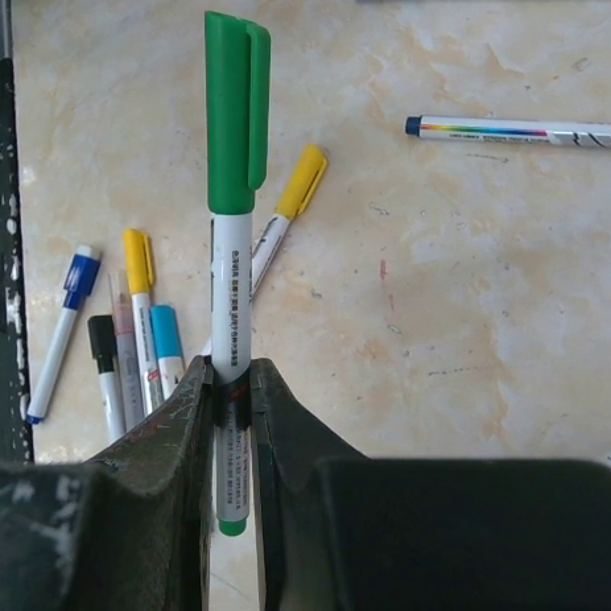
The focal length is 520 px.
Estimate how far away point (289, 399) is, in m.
0.110
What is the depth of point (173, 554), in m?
0.057
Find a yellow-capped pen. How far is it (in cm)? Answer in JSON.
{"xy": [136, 242], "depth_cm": 30.4}
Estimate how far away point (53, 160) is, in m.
0.356
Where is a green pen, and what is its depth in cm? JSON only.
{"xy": [235, 42], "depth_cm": 10.3}
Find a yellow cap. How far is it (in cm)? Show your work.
Position in the image: (309, 169)
Edges: (286, 217), (319, 150)
Apparent span = √((319 - 286)² + (217 - 150)²) = 75 px
Real span ≈ 4.0 cm
Depth = focal length · real span / apparent span = 520 · 4.0 / 75 = 27.7 cm
